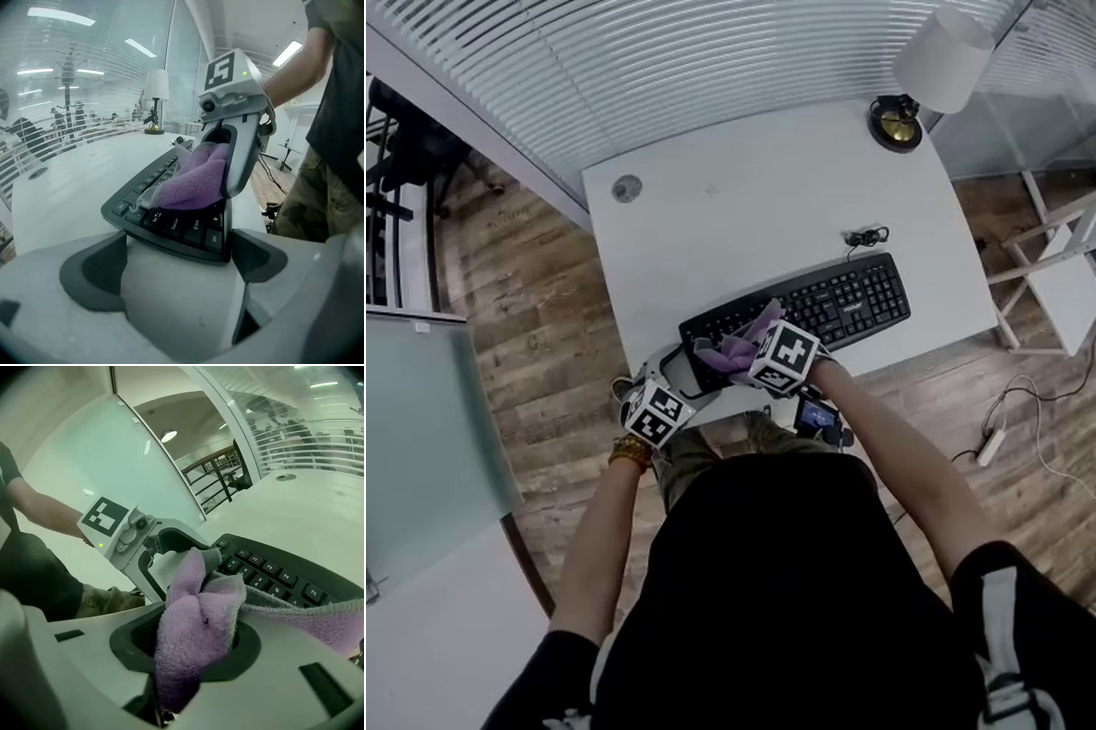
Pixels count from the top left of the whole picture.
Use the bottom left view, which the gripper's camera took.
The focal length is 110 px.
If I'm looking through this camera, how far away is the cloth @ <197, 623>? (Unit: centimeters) 6.9
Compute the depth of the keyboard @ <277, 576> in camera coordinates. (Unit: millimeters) 84
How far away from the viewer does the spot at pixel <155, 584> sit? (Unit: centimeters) 14.5
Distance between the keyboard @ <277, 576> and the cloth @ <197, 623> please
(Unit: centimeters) 8.8
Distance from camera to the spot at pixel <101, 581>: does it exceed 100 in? No
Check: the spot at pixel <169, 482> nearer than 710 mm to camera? No
